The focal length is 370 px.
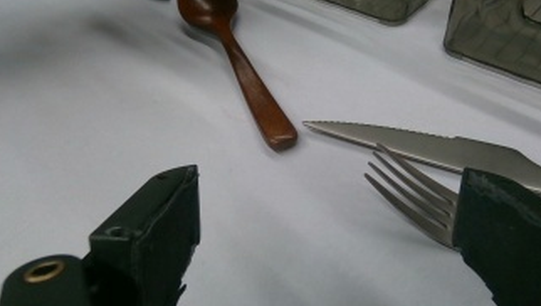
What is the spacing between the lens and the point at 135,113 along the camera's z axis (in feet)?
0.71

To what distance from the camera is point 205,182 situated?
0.573 ft

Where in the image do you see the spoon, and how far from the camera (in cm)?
(237, 66), 21.8 cm

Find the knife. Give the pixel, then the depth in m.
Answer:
(454, 155), 0.157 m

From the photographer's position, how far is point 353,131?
17.6cm

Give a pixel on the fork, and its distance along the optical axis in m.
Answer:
(414,199), 0.147 m

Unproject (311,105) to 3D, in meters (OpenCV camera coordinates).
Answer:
(0.022, -0.026, 0.196)

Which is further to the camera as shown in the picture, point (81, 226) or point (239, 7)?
point (239, 7)

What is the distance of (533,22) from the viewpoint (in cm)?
16.1

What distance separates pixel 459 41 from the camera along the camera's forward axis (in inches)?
7.63

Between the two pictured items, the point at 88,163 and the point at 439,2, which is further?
the point at 439,2

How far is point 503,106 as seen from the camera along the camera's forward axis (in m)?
0.17

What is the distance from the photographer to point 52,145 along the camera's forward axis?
0.693ft

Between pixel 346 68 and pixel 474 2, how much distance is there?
0.233 ft

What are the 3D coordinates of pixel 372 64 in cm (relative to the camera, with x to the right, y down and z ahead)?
(5.9, -5.1, 20.9)

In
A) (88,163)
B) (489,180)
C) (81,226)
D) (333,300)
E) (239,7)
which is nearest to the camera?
(489,180)

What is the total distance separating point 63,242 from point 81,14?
223 mm

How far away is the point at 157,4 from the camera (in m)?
0.30

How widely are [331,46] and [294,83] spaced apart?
0.04 meters

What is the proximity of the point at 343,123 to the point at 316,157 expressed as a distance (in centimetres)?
2.4
